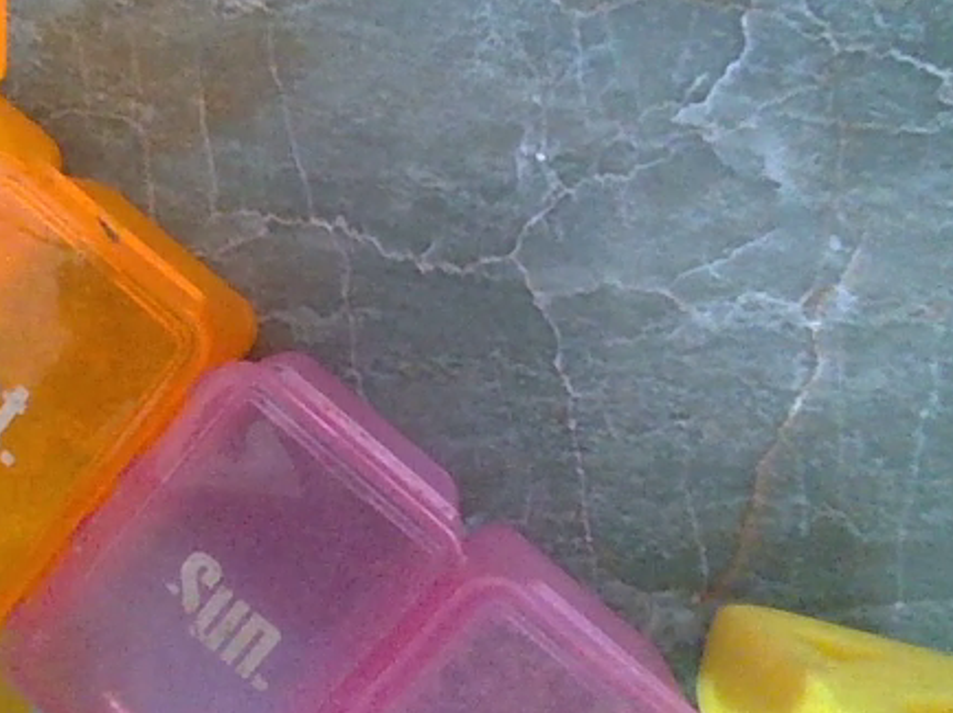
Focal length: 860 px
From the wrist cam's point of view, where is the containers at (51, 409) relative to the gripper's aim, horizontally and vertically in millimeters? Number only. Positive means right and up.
-29, +31
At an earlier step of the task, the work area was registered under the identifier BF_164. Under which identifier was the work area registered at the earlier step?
Identifier BF_164.
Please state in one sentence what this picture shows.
The picture shows part of a translucent orange and pink compartmented organizer resting on a grey-green, marble-patterned surface, with a yellow object at the lower right.
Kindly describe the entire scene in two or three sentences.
A grey-green surface with pale, branching veins fills much of the view. Translucent orange and pink compartments with lids extend from the left side to the bottom, and one pink lid bears light lettering. Part of a smooth yellow object is visible in the lower right corner.
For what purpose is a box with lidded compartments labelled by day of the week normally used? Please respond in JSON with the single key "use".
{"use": "organizing pills or other medication by day of the week"}
